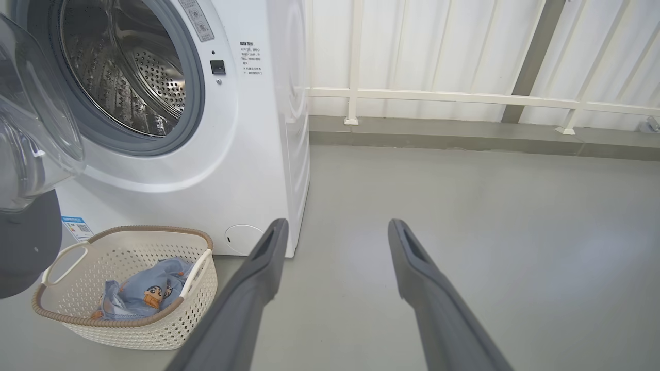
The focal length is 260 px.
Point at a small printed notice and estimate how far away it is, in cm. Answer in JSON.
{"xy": [250, 52], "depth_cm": 37.2}
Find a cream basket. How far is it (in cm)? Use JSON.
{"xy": [125, 250], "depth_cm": 57.1}
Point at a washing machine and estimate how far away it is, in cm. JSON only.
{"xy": [225, 88], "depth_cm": 41.9}
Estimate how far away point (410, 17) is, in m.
1.059
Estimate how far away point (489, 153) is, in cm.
117.3
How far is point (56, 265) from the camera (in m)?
0.456
